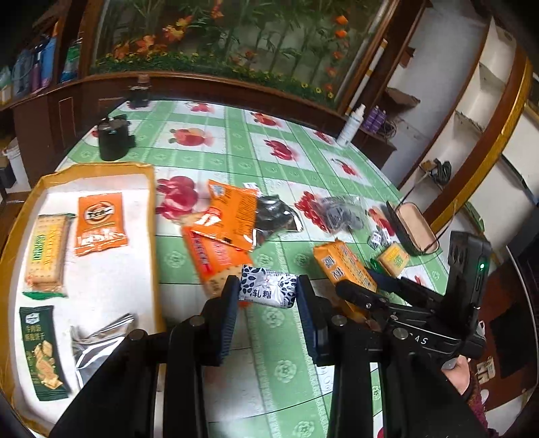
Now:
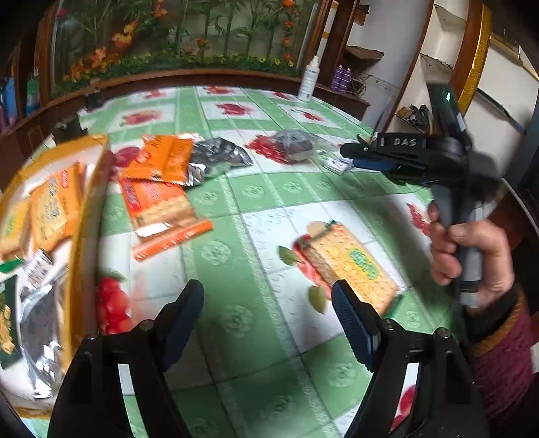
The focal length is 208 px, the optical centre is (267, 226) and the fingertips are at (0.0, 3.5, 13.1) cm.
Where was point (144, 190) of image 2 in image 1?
[214, 251]
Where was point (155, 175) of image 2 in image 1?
[226, 237]
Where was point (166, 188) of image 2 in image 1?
[235, 252]
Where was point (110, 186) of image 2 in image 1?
[166, 225]
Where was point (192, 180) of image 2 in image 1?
[255, 245]
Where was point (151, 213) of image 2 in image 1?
[223, 277]
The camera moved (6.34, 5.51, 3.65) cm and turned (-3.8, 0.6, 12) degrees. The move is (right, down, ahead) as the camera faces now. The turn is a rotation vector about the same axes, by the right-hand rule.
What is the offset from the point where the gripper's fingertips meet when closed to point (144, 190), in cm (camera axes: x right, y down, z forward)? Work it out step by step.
In image 1: (214, 251)
Lens distortion: too large to triangulate
Depth ≈ 16.6 cm
Right of the camera ≈ -11.4 cm
Down from the camera ≈ -3.3 cm
Offset = (right, down, depth) - fingertips = (-11.4, -3.3, 16.6) - (0.0, 3.5, 13.1) = (-11.4, -6.8, 3.5) cm
Between the fingers? no
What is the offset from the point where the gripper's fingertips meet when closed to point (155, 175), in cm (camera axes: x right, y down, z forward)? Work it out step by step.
In image 1: (226, 237)
Lens distortion: too large to triangulate
Depth ≈ 17.1 cm
Right of the camera ≈ -10.6 cm
Down from the camera ≈ -4.9 cm
Offset = (right, down, depth) - fingertips = (-10.6, -4.9, 17.1) - (0.0, 3.5, 13.1) = (-10.6, -8.4, 4.0) cm
Between the fingers? no
